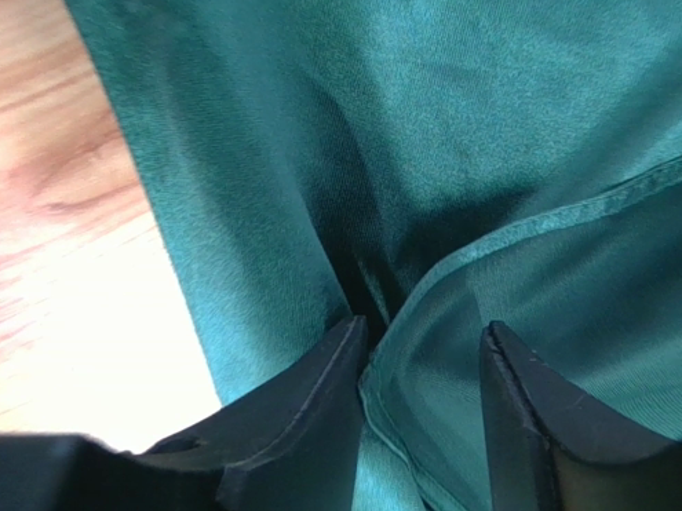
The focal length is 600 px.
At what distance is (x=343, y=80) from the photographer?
152 millimetres

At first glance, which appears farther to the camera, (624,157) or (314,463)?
(624,157)

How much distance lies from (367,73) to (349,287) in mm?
56

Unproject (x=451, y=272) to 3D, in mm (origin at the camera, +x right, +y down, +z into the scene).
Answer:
(30, 4, 155)

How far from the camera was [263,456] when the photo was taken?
0.07m

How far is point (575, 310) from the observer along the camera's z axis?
0.518 feet

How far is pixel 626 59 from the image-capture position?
14.4 cm

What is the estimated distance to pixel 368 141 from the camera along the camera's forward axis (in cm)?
15.5

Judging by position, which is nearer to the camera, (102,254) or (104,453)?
(104,453)

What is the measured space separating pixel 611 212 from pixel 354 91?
75mm

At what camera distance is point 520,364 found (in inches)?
4.20

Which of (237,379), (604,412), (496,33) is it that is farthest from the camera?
(237,379)

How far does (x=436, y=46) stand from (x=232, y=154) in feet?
0.19

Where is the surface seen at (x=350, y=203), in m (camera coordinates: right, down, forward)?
(0.003, -0.014, 0.160)

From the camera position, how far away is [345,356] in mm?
119

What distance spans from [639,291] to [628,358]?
0.75 inches

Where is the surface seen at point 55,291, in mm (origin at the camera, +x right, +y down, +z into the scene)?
(-78, 10, 176)

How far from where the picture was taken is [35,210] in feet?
0.56

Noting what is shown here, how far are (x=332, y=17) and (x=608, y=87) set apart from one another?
0.236 feet

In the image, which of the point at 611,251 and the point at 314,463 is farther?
the point at 611,251

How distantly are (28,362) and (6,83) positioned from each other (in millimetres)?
78

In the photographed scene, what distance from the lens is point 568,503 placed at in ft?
0.19

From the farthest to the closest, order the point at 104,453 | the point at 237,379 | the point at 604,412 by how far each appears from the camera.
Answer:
the point at 237,379
the point at 604,412
the point at 104,453
